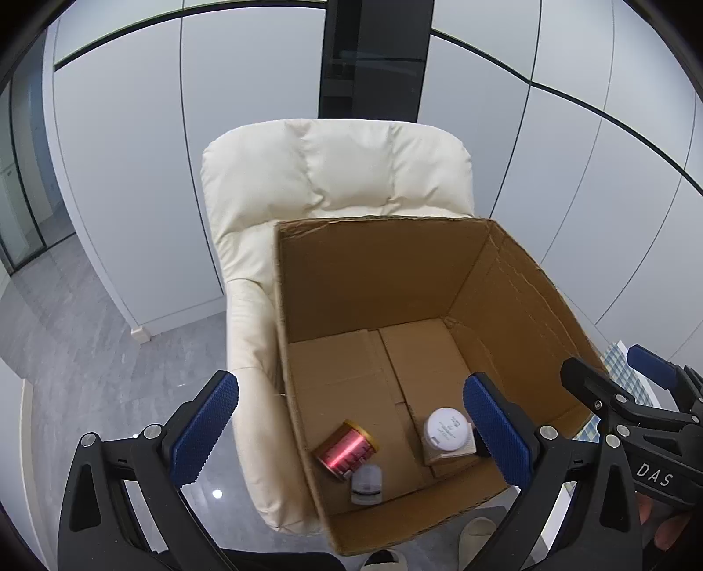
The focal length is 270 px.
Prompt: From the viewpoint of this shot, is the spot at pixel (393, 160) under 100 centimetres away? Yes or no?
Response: Yes

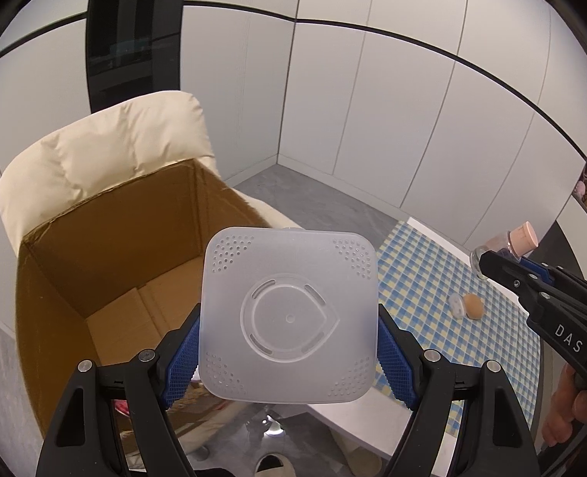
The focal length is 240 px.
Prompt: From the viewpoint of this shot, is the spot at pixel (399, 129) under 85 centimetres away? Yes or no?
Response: No

